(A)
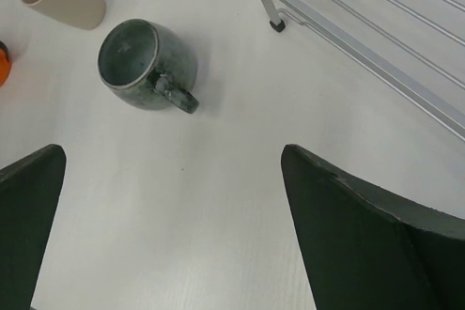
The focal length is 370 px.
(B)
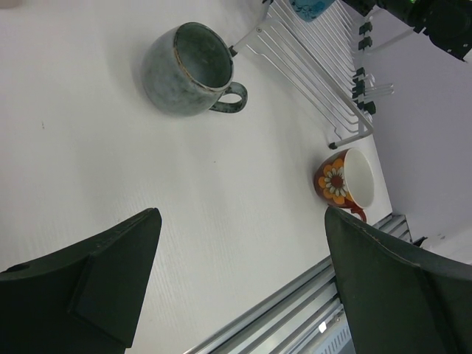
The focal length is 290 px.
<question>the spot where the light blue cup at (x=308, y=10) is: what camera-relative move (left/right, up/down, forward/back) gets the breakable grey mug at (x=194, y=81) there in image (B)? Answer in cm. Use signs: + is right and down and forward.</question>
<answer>+18.6, -23.9, +28.3</answer>
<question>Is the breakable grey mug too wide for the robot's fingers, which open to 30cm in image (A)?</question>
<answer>no</answer>
